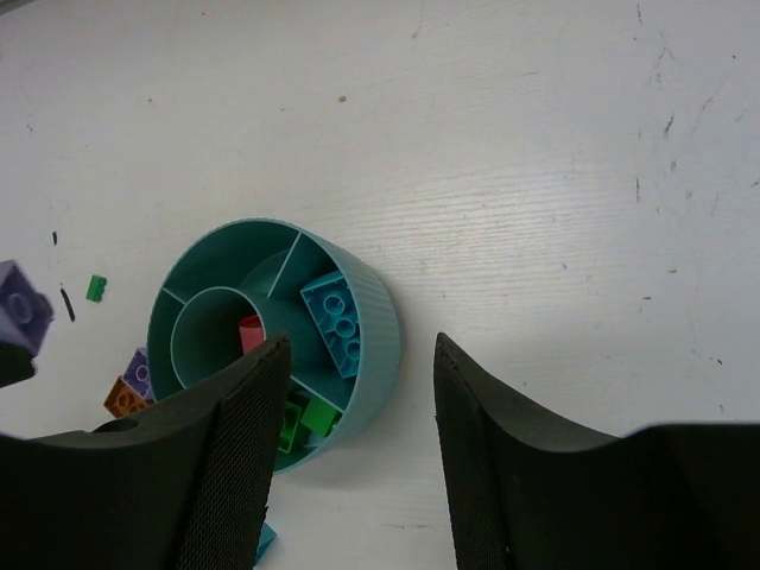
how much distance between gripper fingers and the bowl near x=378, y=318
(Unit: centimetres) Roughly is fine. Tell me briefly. The bowl near x=378, y=318 lies roughly 12 centimeters from the fingertips.
